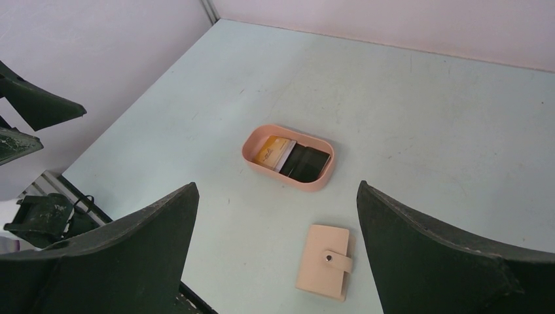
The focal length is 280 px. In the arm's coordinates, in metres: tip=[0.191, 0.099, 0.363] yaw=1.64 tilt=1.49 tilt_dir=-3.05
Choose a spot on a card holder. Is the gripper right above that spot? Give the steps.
Card holder: pixel (326, 261)
Where the gripper would land: (335, 290)
Offset right in the image ≈ -0.009 m
Offset up in the image ≈ 0.043 m
Image right, in the arm's axes = (cos(yaw), sin(yaw)) = (cos(1.64), sin(1.64)) = (-0.069, 0.998)
Image up, in the arm's axes = (-sin(yaw), cos(yaw)) = (-0.998, -0.069)
Move = offset right × image right + offset up × image up = -0.009 × (-0.069, 0.998) + 0.043 × (-0.998, -0.069) = (-0.042, -0.012) m
Target = tip + move = (0.191, 0.099) + (-0.042, -0.012) = (0.149, 0.087) m
Length of the move = √((-0.042)² + (-0.012)²) = 0.044 m
Lined up (within 0.02 m)? 0.044 ≥ 0.02, so no
